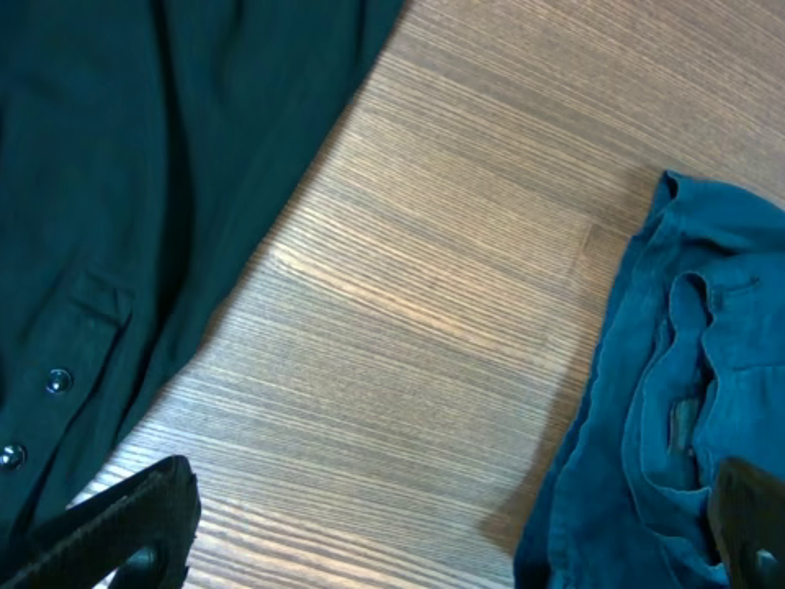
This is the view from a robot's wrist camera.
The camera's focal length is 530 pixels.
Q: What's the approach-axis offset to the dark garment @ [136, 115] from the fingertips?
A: 19.1 cm from the fingertips.
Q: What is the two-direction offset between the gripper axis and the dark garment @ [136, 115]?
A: You'd move 15.3 cm left and 3.9 cm up.
